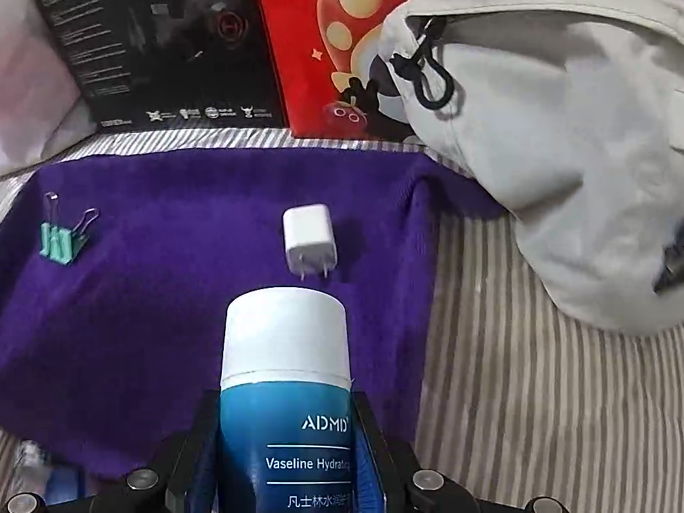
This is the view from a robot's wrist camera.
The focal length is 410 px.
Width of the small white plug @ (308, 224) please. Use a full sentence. The true width of the small white plug @ (308, 224) is 0.027 m.
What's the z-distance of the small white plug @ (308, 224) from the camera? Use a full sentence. The range from the camera to the small white plug @ (308, 224) is 0.222 m.
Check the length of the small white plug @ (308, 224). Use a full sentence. The actual length of the small white plug @ (308, 224) is close to 0.038 m.
